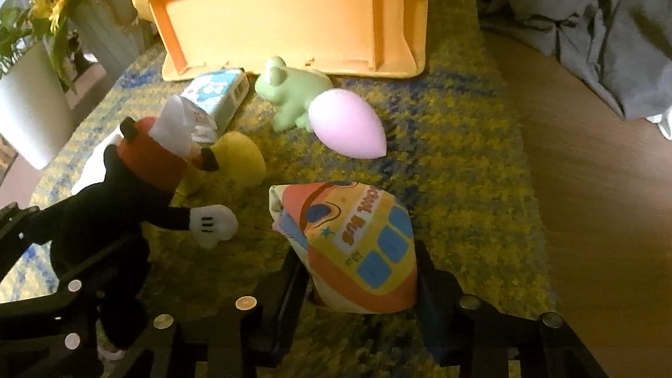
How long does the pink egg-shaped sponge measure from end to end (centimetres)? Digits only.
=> 5.3
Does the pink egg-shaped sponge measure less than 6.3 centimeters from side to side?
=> Yes
